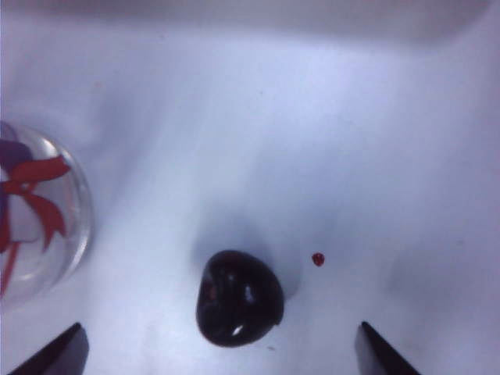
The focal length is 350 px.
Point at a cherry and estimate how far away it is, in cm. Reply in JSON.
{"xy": [240, 305], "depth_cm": 11.1}
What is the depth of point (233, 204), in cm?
13.4
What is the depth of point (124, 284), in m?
0.145
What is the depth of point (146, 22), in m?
0.140
